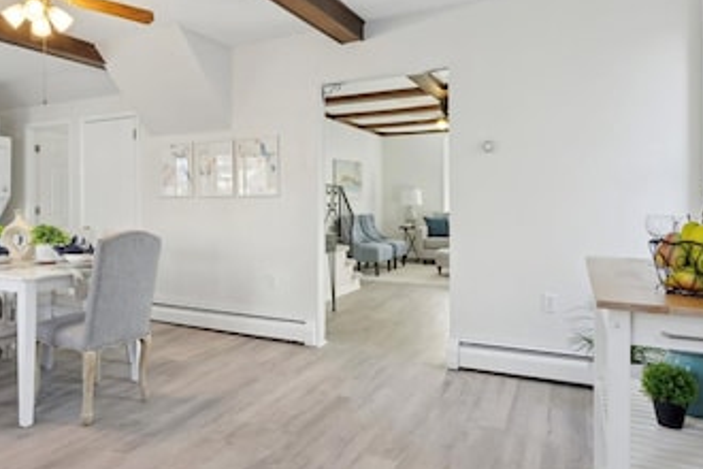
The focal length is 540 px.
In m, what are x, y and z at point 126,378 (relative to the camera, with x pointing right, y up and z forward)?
(-1.54, -0.97, 3.47)

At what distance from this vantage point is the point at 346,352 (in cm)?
440

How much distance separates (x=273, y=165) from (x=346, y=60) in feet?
3.50

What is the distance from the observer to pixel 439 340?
4896mm

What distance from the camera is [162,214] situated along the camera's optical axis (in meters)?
5.22

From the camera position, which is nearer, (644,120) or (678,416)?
(678,416)

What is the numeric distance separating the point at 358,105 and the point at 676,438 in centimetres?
581

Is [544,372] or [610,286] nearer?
[610,286]

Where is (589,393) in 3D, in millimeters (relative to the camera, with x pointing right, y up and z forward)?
(1420, -976, 3763)

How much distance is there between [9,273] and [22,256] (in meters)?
0.64

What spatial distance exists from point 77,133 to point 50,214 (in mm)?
1179

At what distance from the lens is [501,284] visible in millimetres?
4005

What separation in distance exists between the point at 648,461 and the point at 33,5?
3.33 meters

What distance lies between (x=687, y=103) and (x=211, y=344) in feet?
12.1

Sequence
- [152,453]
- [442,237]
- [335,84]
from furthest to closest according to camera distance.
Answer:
[442,237], [335,84], [152,453]

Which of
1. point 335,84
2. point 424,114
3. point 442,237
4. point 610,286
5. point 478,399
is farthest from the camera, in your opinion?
point 442,237

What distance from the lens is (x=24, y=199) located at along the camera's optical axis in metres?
6.23

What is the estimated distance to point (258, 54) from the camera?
4628 millimetres

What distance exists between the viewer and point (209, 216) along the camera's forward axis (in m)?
4.99

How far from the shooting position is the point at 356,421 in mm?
3050

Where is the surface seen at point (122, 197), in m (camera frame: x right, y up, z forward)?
(-2.60, 0.42, 5.67)

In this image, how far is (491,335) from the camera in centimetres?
403

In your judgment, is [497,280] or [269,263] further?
[269,263]
